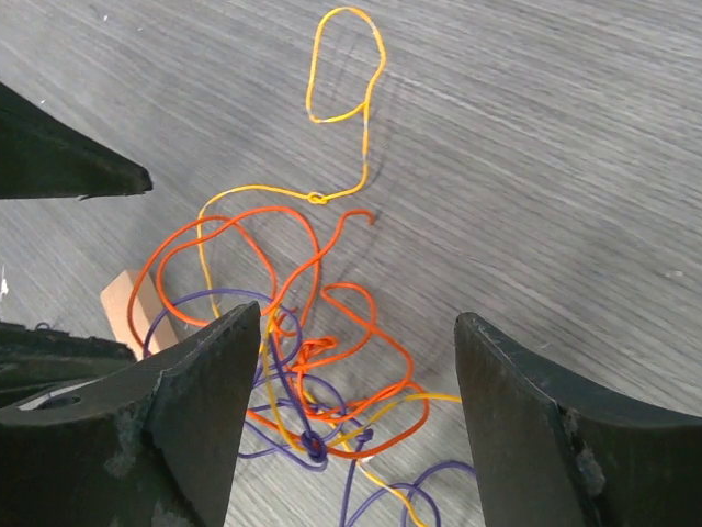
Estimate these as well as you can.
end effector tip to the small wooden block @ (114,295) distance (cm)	16.1
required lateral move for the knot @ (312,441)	left
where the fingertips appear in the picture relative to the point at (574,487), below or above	above
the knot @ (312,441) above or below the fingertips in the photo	below
